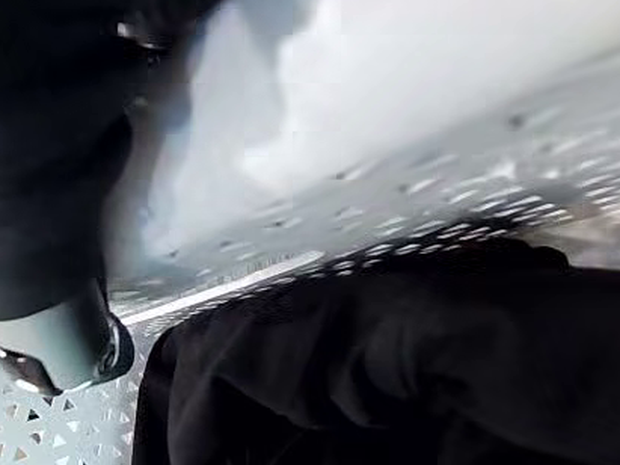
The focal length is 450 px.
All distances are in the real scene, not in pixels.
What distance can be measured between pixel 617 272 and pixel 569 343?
26 mm

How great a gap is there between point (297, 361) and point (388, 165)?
0.263 ft

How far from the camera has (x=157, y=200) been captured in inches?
3.06

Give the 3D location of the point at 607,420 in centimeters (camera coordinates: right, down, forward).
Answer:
(6.4, 4.1, 11.3)

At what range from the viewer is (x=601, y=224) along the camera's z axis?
0.595 feet

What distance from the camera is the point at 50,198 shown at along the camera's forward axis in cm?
5.5

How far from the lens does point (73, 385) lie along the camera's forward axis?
0.09 meters

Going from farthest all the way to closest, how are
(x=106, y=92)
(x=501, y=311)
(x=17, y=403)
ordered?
(x=17, y=403), (x=501, y=311), (x=106, y=92)

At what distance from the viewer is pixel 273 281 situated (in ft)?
0.44

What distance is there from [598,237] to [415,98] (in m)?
0.15

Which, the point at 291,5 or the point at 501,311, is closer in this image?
the point at 291,5

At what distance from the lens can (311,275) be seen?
5.61 inches

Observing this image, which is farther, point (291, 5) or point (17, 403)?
point (17, 403)

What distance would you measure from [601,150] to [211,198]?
0.239 ft

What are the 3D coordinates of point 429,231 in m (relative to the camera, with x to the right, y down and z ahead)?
(0.030, 0.000, 0.125)

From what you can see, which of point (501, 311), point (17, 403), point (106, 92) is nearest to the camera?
point (106, 92)

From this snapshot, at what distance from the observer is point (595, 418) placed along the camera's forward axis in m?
0.11

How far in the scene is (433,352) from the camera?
0.418ft

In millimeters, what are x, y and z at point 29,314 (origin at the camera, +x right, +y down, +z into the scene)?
(-48, 14, 72)

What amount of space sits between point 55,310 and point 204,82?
4.7 centimetres

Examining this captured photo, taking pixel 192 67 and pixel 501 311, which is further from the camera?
pixel 501 311

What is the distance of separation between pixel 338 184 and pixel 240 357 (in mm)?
82

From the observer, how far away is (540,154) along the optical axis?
87 mm
